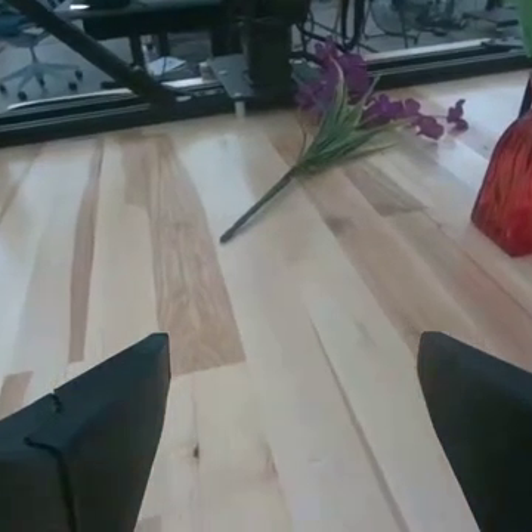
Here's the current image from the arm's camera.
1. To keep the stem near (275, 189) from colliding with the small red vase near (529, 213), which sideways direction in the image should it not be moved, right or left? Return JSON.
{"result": "right"}
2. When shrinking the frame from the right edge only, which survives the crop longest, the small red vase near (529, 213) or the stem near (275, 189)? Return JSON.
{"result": "the stem"}
